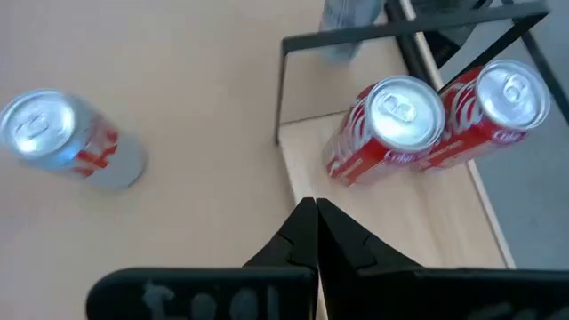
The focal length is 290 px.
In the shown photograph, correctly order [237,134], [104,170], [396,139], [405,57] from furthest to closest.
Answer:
[405,57], [237,134], [104,170], [396,139]

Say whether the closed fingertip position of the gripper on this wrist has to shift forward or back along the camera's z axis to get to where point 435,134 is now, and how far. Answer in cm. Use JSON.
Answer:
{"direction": "forward", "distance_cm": 7.8}

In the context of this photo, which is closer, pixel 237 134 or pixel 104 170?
pixel 104 170

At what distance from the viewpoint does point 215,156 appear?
341mm

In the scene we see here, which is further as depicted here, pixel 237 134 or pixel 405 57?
pixel 405 57

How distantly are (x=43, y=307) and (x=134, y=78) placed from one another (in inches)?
10.42

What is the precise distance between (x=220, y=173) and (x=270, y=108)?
0.103 metres

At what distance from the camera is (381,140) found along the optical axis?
0.188 metres

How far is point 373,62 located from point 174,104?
0.893 feet

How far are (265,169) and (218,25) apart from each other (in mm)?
214

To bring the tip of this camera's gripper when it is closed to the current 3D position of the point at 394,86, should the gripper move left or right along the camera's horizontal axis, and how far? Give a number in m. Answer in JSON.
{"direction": "right", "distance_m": 0.061}

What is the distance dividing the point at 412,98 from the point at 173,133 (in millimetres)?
269

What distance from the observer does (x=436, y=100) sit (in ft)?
0.629

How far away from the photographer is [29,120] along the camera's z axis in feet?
0.697

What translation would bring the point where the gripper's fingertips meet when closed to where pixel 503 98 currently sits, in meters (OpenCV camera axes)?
(0.141, -0.064, 0.092)

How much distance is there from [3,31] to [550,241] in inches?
67.52

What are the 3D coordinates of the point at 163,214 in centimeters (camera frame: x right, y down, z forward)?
(-13.8, 5.7, 31.6)

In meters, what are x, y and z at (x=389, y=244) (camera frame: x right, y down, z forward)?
(0.099, 0.080, 0.281)

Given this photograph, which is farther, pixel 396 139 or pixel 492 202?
pixel 492 202

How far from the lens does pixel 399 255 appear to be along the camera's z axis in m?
0.064

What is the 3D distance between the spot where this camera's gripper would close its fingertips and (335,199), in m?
0.187

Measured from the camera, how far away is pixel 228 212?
32.2cm

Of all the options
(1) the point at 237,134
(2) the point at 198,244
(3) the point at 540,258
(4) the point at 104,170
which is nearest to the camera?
(4) the point at 104,170

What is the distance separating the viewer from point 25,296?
0.281 metres

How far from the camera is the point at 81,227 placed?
12.02 inches

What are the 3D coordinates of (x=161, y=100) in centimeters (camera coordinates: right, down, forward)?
(-15.8, -7.8, 35.7)

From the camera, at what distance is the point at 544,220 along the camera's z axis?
119.7cm
